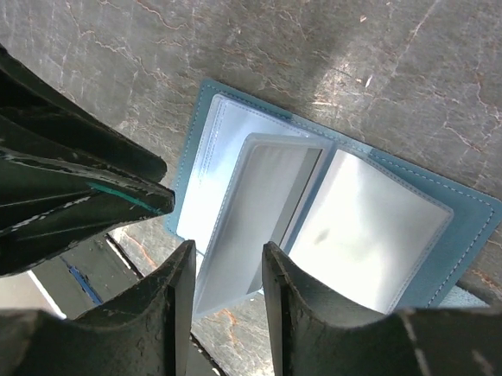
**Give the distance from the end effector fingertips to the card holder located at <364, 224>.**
6.7 cm

